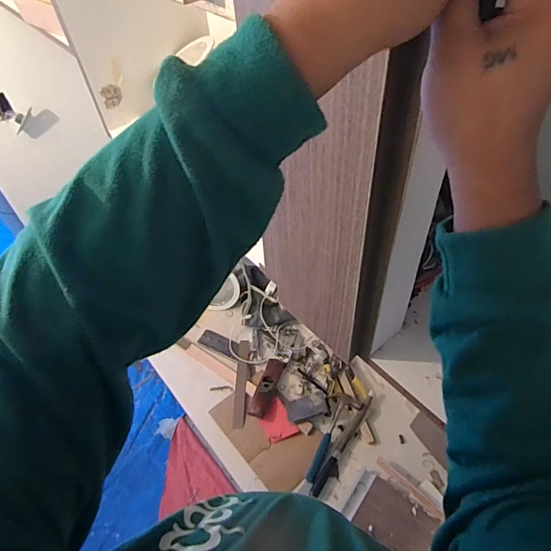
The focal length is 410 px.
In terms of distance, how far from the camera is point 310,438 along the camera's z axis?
3.653ft

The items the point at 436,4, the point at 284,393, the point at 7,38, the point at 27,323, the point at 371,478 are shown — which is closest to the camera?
the point at 436,4

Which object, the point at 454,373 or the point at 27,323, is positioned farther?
the point at 454,373

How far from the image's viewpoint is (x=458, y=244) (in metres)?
0.261

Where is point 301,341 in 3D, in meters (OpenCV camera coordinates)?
(0.084, 0.210, 1.299)

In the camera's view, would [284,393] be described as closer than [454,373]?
No

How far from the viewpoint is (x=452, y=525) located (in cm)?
30.0

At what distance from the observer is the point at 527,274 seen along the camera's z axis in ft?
0.830

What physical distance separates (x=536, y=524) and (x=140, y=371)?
7.371ft

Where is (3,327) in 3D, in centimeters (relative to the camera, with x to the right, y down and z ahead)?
(-14.6, 2.8, 21.9)

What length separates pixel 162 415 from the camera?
2.132 m

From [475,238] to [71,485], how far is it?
0.283m

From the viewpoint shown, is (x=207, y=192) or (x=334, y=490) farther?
(x=334, y=490)

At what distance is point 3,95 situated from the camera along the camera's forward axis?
1.430 metres

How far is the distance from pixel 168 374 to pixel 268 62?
47.24 inches

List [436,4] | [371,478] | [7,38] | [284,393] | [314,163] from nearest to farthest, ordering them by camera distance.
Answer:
1. [436,4]
2. [314,163]
3. [371,478]
4. [284,393]
5. [7,38]

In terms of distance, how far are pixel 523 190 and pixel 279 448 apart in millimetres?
1021

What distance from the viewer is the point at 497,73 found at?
208 mm

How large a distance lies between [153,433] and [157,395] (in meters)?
0.199

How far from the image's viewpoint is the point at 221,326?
137.7 cm

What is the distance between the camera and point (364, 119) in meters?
0.333

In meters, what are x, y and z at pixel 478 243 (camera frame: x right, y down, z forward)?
(0.126, -0.020, 0.253)

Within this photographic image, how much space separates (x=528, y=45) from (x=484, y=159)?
5.6 cm
